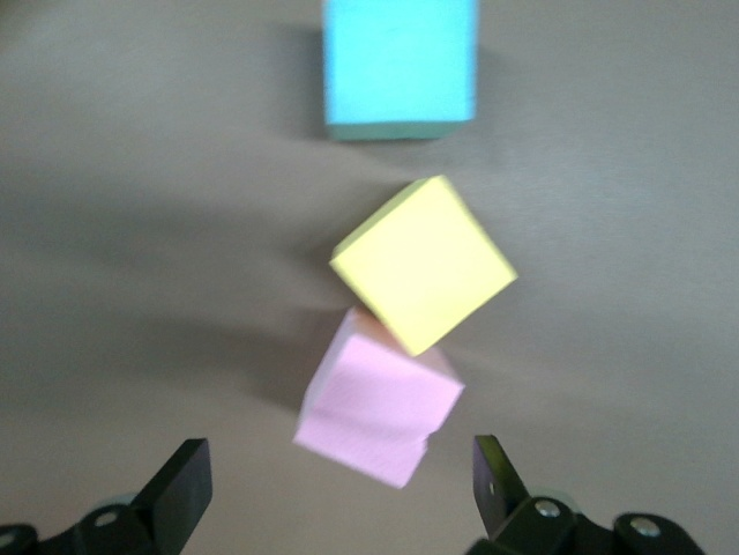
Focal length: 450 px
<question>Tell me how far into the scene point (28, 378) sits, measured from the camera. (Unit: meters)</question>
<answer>~0.257 metres</answer>
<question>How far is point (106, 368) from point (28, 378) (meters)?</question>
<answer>~0.046 metres</answer>
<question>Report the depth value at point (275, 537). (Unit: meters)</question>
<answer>~0.283 metres</answer>
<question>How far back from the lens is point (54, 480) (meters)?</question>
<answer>~0.269 metres</answer>
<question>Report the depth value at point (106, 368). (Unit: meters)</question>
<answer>~0.258 metres</answer>
